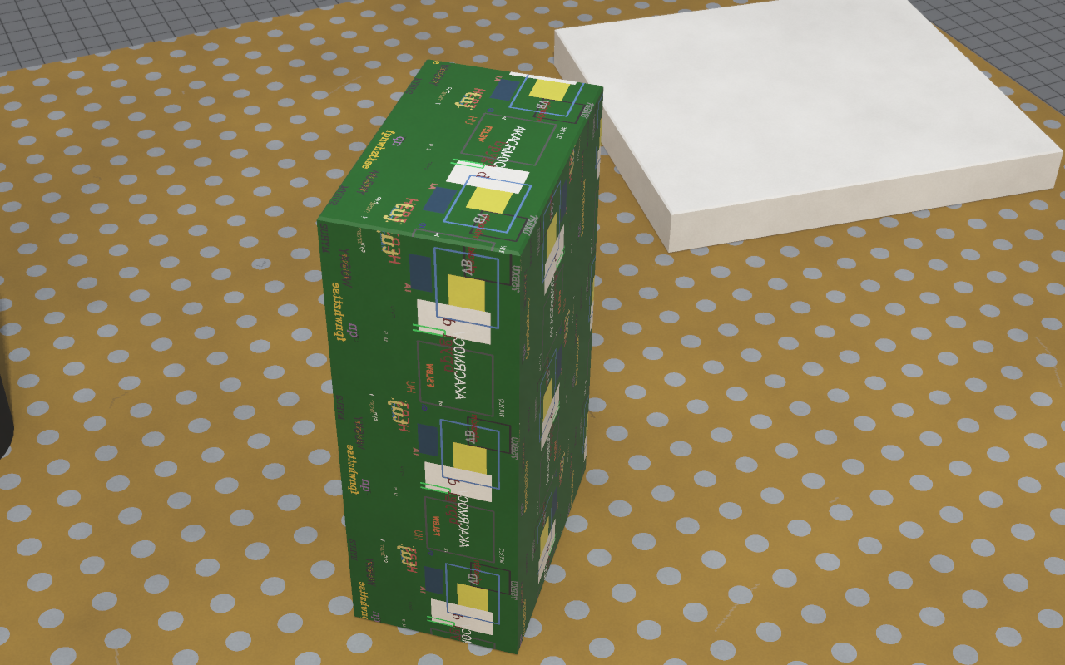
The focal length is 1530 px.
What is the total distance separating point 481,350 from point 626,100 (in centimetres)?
35.1

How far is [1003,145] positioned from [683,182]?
16.1cm

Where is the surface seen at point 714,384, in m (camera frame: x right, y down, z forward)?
(0.075, 0.022, 0.633)

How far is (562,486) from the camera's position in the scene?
0.548m

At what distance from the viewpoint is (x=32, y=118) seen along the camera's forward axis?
78.8 cm

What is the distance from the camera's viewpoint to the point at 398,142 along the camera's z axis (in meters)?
0.458

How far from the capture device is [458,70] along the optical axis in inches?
19.35

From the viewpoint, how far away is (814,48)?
2.653 feet

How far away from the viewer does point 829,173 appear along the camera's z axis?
2.349ft

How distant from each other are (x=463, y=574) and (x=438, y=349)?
0.314 feet

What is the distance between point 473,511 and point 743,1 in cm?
50.5

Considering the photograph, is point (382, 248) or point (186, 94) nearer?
point (382, 248)

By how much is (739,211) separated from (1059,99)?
1.523 meters

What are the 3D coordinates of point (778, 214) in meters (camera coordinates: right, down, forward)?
(0.114, -0.054, 0.708)

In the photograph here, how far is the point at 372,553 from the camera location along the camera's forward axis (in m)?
0.510

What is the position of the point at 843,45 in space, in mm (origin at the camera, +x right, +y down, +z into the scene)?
(165, -152, 812)

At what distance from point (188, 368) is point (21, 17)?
1749mm

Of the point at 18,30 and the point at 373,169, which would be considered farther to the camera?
the point at 18,30

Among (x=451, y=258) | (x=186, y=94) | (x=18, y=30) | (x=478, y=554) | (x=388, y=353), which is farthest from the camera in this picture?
(x=18, y=30)

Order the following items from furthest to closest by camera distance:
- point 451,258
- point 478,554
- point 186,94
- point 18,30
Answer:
point 18,30, point 186,94, point 478,554, point 451,258

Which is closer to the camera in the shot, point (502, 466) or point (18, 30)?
point (502, 466)

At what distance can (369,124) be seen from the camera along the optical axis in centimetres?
78.8

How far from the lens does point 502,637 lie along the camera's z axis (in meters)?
0.518
